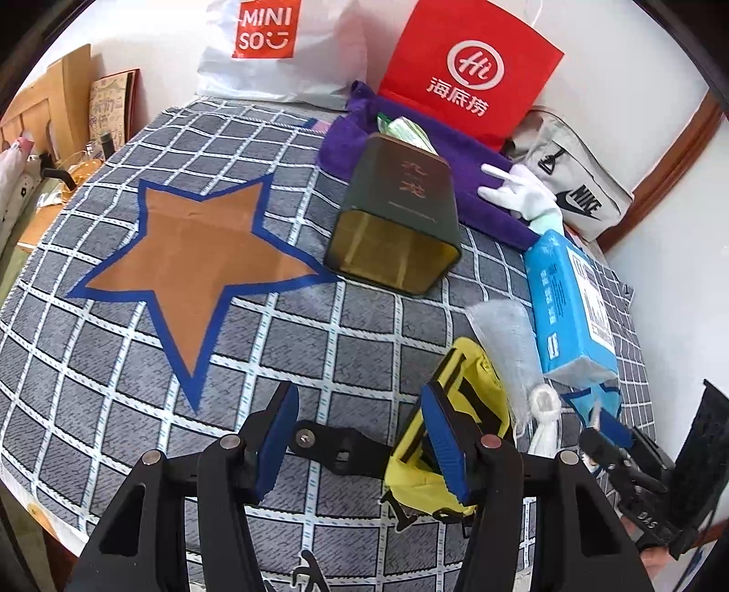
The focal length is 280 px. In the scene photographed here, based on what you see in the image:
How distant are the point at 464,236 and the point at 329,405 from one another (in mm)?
218

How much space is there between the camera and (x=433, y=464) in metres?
0.13

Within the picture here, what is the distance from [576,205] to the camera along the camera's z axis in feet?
1.28

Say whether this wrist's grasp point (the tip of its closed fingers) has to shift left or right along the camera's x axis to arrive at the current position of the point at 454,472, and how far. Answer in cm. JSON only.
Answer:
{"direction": "right", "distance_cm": 2.8}

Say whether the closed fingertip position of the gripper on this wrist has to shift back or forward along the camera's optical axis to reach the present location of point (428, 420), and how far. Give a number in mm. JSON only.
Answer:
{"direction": "back", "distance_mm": 27}

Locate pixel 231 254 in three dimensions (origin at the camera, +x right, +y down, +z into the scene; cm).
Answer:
(-8.8, -4.3, 17.5)

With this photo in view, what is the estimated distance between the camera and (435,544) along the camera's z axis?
12.8 cm

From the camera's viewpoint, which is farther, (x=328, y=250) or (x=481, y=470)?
(x=328, y=250)

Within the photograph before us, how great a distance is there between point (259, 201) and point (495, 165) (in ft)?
1.27

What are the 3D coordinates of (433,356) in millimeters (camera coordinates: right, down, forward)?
(51, 28, 190)

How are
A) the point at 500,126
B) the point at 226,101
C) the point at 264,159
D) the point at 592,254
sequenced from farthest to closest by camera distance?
the point at 592,254, the point at 500,126, the point at 226,101, the point at 264,159

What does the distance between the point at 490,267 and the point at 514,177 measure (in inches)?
5.90

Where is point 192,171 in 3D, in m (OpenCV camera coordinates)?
(-0.153, -0.132, 0.198)

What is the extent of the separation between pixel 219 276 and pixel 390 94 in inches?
14.93

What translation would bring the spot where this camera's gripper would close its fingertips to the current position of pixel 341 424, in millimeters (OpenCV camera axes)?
(-11, 26, 19)

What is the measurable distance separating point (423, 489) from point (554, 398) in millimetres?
136

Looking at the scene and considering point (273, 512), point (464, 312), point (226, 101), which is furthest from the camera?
point (226, 101)

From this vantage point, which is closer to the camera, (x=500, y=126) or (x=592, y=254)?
(x=500, y=126)

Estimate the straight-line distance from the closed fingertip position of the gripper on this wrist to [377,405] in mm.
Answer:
37

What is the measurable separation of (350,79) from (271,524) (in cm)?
47.0

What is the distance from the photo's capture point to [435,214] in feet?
0.54

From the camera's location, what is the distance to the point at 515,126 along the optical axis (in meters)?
0.33

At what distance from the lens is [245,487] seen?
6.0cm

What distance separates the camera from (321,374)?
15.9 centimetres

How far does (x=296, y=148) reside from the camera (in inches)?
9.92

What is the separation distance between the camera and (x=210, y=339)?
14.6 centimetres
